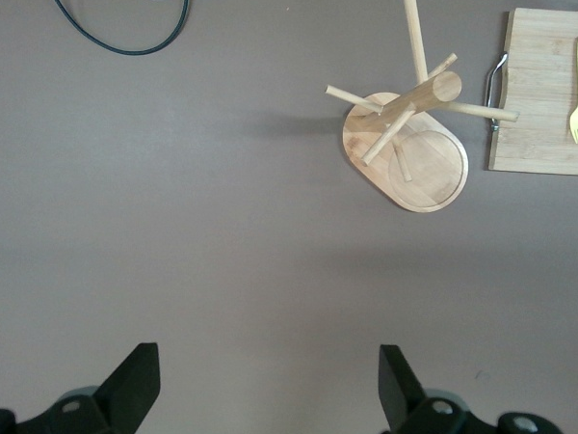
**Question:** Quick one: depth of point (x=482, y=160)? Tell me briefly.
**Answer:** I'd say 60.0 cm.

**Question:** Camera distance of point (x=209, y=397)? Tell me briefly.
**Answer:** Roughly 65.2 cm from the viewpoint.

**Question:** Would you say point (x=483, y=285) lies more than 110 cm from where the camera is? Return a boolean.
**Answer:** False

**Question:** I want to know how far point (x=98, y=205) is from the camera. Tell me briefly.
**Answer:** Looks like 60.3 cm.

